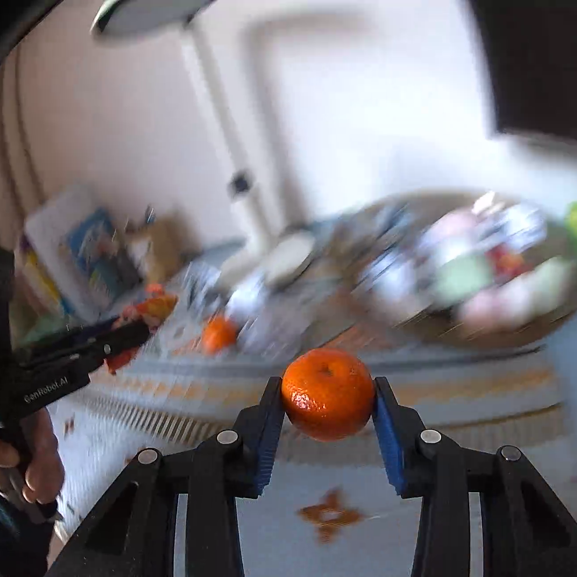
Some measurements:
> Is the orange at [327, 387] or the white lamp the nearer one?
the orange
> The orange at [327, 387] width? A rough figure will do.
4 centimeters
